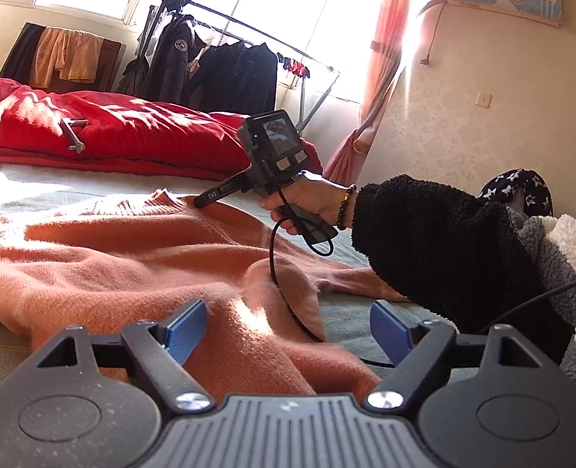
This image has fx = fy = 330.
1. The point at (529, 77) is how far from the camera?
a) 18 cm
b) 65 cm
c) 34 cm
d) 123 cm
d
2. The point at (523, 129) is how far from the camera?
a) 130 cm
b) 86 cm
a
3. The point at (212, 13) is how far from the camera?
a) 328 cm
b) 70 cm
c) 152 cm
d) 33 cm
c
